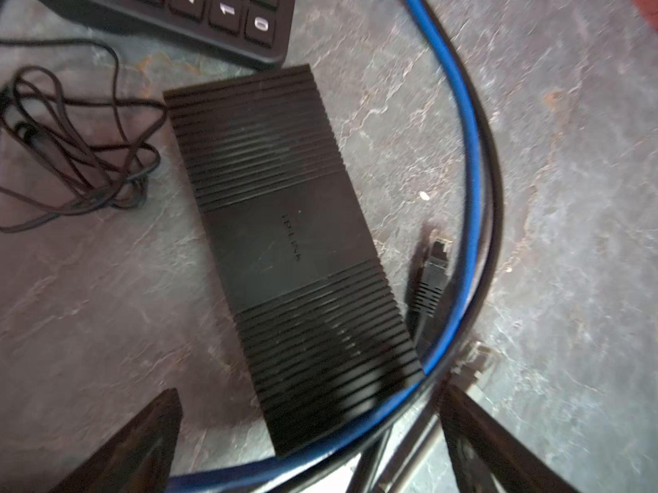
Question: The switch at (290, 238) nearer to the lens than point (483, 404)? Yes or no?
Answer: Yes

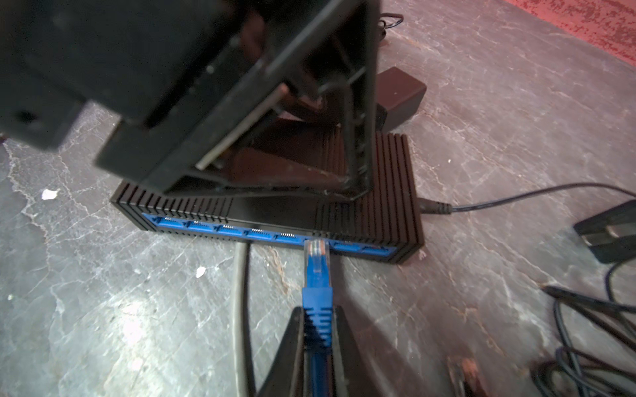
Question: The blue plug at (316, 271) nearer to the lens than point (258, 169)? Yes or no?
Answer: No

